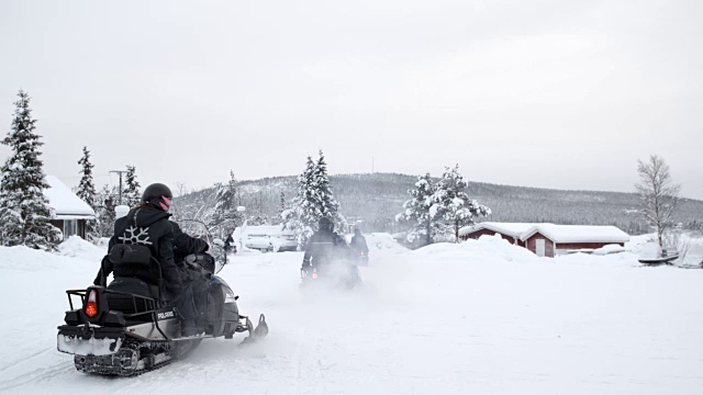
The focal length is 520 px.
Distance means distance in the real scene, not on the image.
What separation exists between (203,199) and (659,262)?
66.3 metres

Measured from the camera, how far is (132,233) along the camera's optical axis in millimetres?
5520

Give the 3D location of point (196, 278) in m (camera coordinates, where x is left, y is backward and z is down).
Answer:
(1.84, -6.14, 0.95)

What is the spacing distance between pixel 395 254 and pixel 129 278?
26.0 m

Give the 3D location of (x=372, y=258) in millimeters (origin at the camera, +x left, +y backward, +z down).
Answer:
(-956, -23188, 2721)

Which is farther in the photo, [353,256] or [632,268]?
[632,268]

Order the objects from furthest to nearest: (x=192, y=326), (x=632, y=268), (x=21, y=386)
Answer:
(x=632, y=268) → (x=192, y=326) → (x=21, y=386)

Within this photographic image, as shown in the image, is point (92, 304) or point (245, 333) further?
point (245, 333)

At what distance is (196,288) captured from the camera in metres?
6.15

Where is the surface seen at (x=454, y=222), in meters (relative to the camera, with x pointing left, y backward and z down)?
(-10.85, -54.91, 2.61)

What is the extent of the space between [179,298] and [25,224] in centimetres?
2673

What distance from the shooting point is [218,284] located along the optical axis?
6.45 metres

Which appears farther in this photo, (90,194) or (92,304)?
(90,194)

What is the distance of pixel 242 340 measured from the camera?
7.29 m

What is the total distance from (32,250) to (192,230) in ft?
41.9

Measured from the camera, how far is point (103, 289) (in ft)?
17.0

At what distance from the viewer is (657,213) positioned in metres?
48.5

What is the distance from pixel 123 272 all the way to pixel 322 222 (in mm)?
6743

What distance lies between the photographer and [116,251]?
17.7 feet

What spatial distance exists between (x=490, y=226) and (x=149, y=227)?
192ft

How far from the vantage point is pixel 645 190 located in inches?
1960

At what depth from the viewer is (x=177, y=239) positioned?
5.83 m

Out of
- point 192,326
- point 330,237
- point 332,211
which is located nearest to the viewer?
point 192,326
